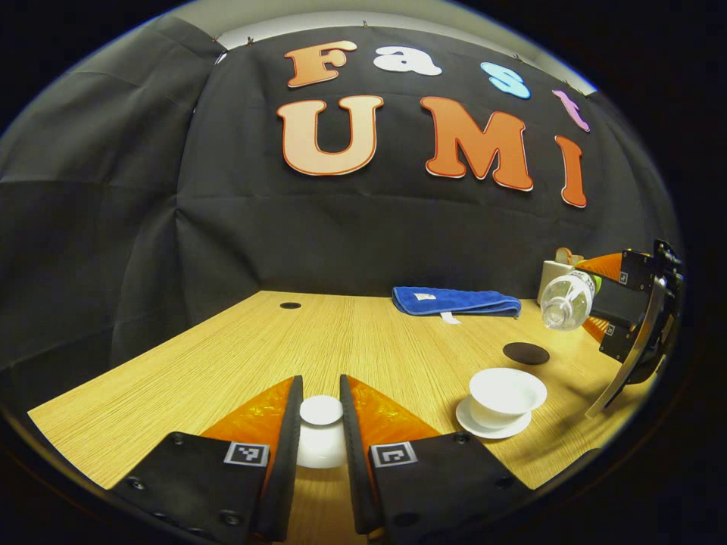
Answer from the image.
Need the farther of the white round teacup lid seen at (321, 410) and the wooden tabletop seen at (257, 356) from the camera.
the wooden tabletop

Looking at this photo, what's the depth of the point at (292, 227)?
approximately 68.9 centimetres

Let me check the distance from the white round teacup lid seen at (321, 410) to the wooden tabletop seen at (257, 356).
approximately 25.9 centimetres

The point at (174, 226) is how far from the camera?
approximately 55.3 centimetres

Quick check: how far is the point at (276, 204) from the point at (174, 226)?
approximately 33.2 centimetres

